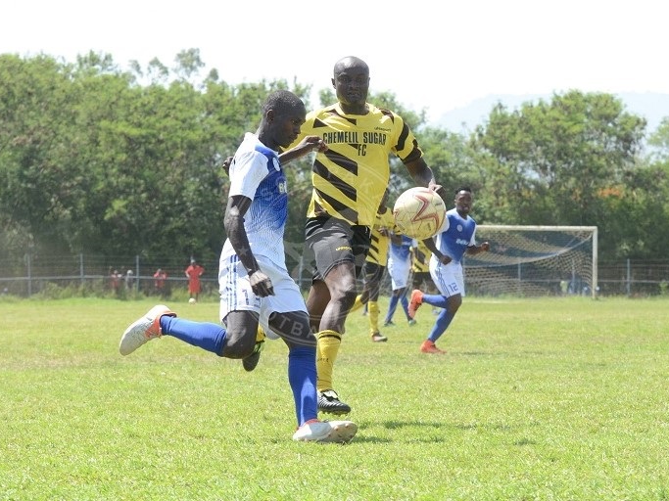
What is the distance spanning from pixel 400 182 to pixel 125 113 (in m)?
12.9

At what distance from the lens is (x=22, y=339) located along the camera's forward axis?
1630 centimetres

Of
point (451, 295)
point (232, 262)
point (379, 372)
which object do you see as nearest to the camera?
point (232, 262)

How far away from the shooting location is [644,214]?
49793mm

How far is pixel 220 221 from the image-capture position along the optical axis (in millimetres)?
47517

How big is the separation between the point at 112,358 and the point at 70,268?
29.2 m

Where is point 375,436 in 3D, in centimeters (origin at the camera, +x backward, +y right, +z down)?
(-640, 24, 110)

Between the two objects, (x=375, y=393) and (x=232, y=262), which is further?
(x=375, y=393)

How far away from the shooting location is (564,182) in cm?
5120

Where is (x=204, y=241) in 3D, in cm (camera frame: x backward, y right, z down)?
(-4570, -550, -39)

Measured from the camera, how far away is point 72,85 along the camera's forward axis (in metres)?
51.4

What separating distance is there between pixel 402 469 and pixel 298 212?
41105 millimetres

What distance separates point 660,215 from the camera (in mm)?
49612

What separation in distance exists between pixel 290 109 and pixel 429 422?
7.29 feet

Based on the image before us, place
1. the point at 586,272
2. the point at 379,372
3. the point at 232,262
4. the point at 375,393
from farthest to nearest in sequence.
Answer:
the point at 586,272
the point at 379,372
the point at 375,393
the point at 232,262

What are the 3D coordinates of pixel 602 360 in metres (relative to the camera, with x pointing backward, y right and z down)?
(-11.99, 2.96, 1.22)

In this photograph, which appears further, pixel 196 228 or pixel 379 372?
pixel 196 228

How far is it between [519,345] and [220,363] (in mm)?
4728

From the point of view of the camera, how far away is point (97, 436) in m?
6.46

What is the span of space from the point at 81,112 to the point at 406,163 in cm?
4279

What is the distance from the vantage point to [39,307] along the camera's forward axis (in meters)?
33.7

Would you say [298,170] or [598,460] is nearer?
[598,460]

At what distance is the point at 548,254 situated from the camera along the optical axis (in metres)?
40.3
